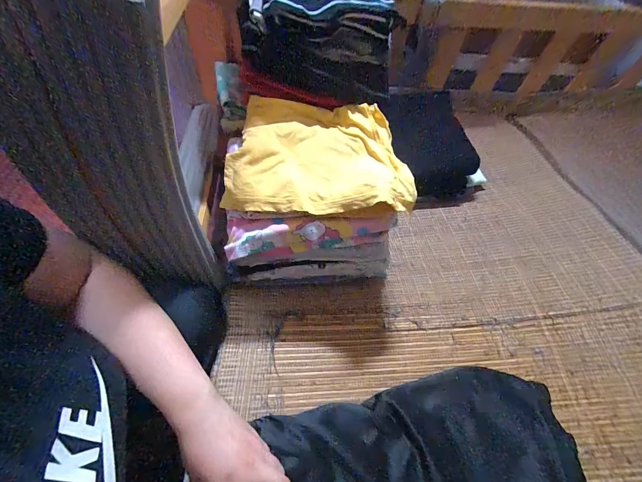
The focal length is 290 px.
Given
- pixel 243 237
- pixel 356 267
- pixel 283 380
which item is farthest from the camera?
pixel 356 267

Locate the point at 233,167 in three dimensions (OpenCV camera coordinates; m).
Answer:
(-0.118, -0.099, 0.394)

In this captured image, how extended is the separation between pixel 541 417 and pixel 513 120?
73.8cm

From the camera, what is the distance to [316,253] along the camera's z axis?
43.1 centimetres

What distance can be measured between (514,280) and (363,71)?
1.528 ft

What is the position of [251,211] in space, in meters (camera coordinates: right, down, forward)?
(-0.092, -0.039, 0.387)

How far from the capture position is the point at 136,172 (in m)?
0.267

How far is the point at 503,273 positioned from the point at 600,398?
8.50 inches

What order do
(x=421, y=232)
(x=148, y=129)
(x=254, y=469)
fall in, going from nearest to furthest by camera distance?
(x=148, y=129), (x=254, y=469), (x=421, y=232)

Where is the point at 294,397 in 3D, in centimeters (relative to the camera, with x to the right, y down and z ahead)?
(-3.8, 22.3, 41.9)

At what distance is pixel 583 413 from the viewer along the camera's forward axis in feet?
1.375

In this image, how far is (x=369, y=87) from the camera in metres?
0.587

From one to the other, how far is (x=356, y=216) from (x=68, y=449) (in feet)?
1.170

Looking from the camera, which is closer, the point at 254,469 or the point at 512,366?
the point at 254,469

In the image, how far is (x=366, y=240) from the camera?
1.406ft

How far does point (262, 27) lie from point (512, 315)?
1.958 feet

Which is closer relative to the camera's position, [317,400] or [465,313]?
[317,400]

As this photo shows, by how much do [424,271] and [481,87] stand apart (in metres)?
0.556

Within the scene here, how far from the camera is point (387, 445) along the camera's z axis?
1.272ft

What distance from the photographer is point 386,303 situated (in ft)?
1.674

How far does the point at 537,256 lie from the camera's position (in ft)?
1.823

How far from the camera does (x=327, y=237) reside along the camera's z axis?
0.410 metres

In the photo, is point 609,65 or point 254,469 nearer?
point 254,469
